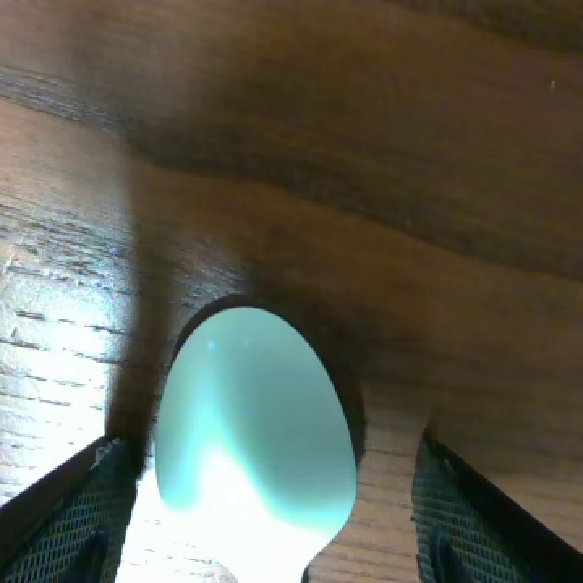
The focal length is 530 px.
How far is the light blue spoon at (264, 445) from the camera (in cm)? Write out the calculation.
Real size ≈ 3.3 cm
Opposite edges: (156, 445), (352, 445)
Size in the image = 352 - 156 = 196 px
Depth = focal length * real size / size in the image = 530 * 3.3 / 196 = 8.9 cm
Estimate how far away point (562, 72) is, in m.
0.070
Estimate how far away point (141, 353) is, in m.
0.088
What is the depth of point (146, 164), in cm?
7.6
